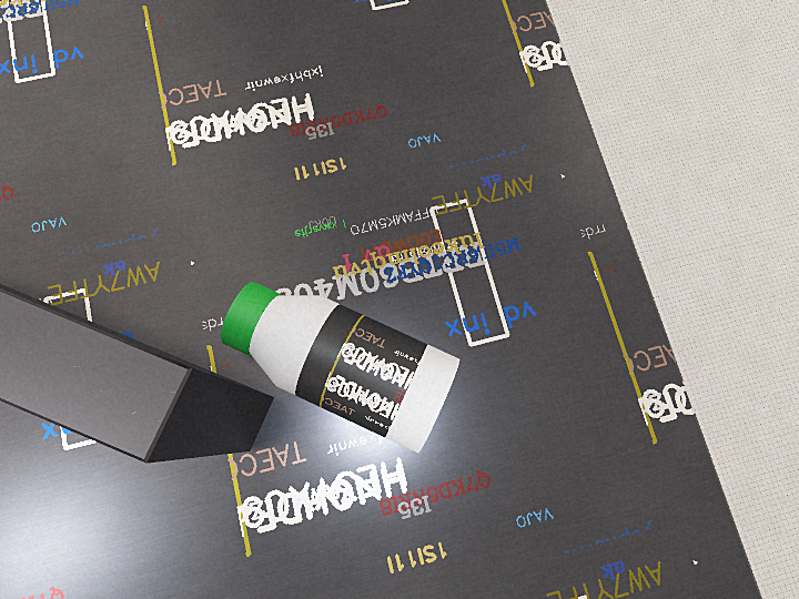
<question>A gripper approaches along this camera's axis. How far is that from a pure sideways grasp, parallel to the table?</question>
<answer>77 degrees</answer>
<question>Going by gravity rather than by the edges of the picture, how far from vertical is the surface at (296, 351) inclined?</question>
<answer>74 degrees</answer>
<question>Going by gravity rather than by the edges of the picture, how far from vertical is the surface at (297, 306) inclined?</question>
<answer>48 degrees</answer>
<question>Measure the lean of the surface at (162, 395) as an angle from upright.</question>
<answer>90 degrees</answer>
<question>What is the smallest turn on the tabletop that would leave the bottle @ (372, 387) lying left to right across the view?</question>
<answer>25 degrees</answer>
